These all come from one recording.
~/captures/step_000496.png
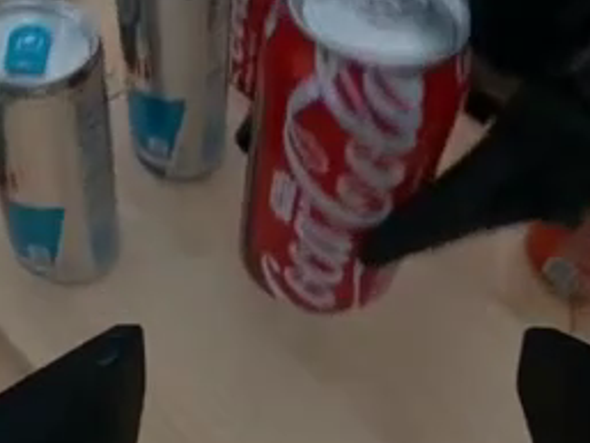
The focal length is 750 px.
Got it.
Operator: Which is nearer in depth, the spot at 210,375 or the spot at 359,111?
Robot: the spot at 359,111
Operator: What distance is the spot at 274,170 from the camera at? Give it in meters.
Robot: around 0.248 metres
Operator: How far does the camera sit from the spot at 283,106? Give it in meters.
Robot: around 0.228 metres
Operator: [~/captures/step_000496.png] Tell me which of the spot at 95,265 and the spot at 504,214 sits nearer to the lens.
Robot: the spot at 504,214
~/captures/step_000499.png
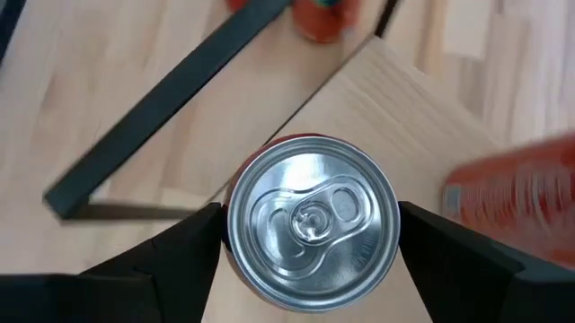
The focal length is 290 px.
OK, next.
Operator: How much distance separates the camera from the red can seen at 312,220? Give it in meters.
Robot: around 0.090 metres
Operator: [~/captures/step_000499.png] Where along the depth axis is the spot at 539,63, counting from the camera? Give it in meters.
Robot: around 0.269 metres
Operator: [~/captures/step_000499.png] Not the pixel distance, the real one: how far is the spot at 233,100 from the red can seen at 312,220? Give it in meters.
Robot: around 0.208 metres
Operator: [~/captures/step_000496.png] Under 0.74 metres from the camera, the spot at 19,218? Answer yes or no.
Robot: yes
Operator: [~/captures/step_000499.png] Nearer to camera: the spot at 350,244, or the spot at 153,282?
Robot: the spot at 153,282
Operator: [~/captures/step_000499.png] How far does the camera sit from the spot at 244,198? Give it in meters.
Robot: around 0.090 metres
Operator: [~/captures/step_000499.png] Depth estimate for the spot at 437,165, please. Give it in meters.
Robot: around 0.217 metres
